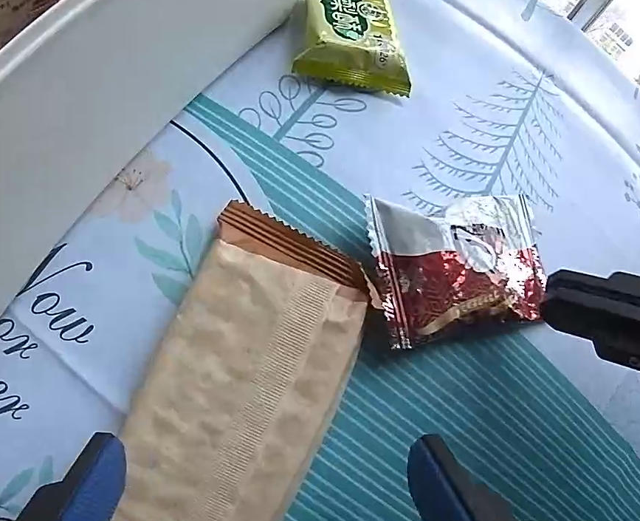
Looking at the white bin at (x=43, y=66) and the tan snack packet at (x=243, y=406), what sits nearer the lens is the white bin.
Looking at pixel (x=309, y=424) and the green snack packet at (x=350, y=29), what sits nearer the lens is pixel (x=309, y=424).
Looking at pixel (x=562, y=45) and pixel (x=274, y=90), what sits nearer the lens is pixel (x=274, y=90).
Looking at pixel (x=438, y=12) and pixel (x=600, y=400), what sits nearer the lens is pixel (x=600, y=400).
